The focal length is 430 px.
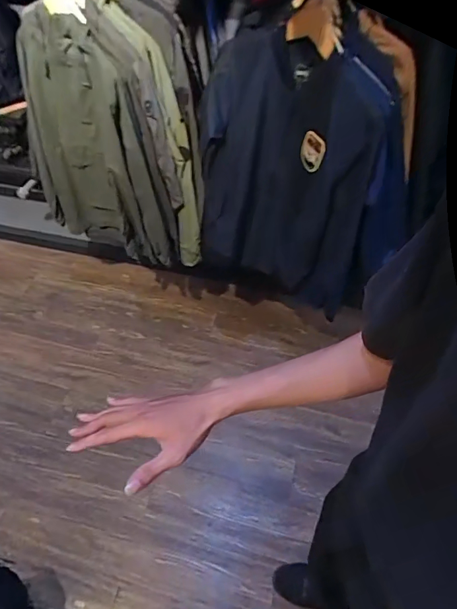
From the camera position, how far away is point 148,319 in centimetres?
185.1

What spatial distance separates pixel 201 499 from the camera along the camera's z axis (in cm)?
144.0

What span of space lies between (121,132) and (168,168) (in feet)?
0.595

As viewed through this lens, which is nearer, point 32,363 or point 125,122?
point 125,122

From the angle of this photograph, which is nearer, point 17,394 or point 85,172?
point 85,172

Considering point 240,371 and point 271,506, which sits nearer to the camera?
point 271,506

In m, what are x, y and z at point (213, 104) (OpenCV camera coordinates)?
(-0.038, -0.508, 1.094)

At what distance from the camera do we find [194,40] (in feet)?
4.246

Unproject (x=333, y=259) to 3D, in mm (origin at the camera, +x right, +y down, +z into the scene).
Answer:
(289, -125, 1189)

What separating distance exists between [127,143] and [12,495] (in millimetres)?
1198

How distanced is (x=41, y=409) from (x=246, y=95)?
4.334 feet

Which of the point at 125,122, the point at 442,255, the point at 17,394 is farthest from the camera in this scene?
the point at 17,394

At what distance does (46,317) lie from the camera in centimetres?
187.6

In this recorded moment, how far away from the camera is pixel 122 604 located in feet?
4.173

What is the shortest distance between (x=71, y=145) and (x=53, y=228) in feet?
3.015

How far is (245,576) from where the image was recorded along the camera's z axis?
4.297 feet

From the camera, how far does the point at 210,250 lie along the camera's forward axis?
1.313 meters

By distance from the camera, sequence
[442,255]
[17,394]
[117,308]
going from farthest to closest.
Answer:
1. [117,308]
2. [17,394]
3. [442,255]

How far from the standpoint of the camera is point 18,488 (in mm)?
1455

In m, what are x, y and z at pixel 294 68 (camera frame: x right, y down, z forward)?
(0.151, -0.537, 0.979)

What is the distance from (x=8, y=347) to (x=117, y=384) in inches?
20.03

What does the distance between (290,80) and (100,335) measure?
123.7 cm

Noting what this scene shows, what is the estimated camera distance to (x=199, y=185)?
132.1 cm
